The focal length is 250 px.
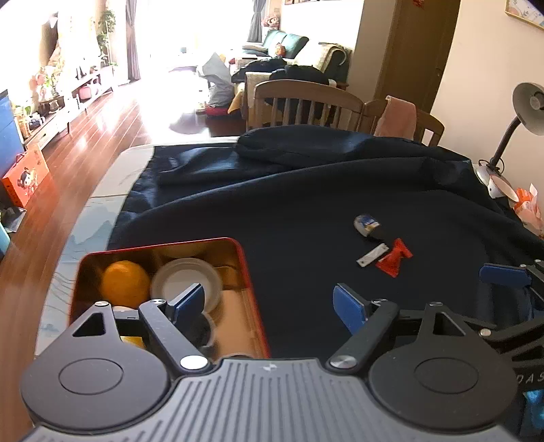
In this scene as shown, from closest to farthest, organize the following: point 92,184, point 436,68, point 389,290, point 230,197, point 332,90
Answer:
point 389,290, point 230,197, point 332,90, point 92,184, point 436,68

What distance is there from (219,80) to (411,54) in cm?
181.3

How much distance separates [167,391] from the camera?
1.93 inches

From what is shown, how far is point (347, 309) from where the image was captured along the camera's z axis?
121mm

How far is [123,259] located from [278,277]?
187 mm

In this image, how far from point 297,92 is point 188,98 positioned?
2.47 m

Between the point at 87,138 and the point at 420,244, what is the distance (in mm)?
2927

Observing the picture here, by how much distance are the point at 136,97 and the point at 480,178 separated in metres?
3.86

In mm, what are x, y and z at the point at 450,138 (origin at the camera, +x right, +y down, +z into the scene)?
(889, -433, 959)

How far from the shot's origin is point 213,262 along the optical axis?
0.29m

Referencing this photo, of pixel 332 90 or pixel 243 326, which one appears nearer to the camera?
pixel 243 326

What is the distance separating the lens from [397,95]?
6.420 feet

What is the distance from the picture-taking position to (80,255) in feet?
0.97

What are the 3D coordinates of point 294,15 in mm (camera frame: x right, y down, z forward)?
(364, -2989, 2664)

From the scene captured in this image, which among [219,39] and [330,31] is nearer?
[330,31]

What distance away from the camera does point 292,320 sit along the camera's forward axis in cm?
27.6

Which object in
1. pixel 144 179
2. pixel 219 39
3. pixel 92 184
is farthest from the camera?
pixel 219 39

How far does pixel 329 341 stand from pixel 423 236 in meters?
0.26

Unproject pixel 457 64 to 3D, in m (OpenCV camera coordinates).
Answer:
(0.904, -0.783, 0.773)

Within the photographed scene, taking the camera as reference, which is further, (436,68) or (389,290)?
(436,68)

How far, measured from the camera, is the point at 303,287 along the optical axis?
30.8 cm

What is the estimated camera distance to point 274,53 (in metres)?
2.69

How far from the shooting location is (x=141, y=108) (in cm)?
262.8
